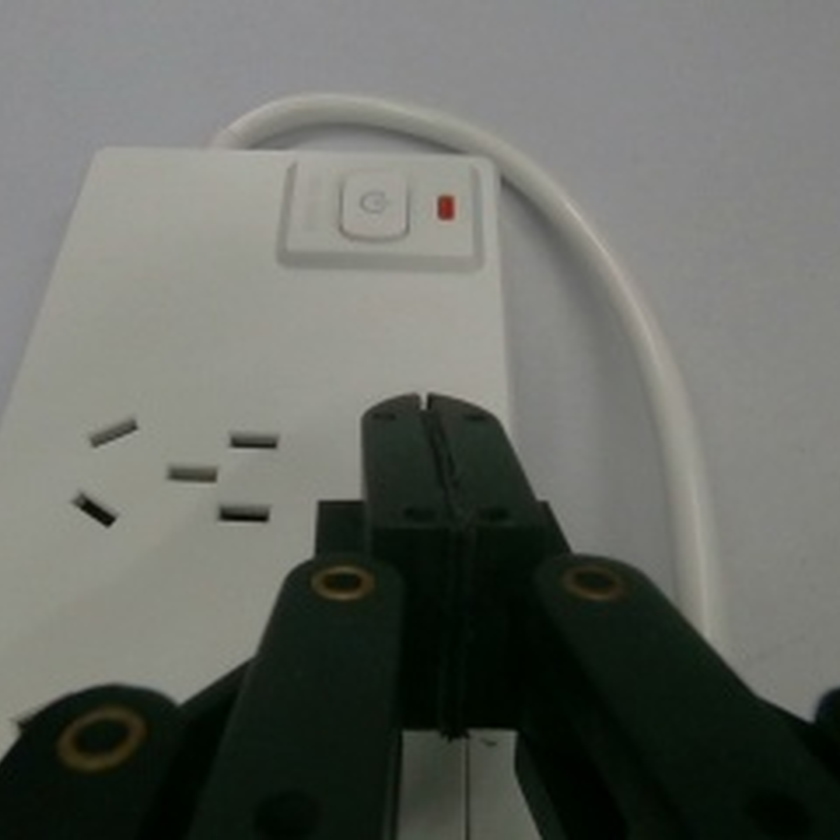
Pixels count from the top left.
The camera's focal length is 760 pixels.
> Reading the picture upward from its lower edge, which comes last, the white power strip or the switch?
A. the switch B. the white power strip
A
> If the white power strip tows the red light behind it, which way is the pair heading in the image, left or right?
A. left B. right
A
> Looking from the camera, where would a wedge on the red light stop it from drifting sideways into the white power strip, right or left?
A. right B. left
B
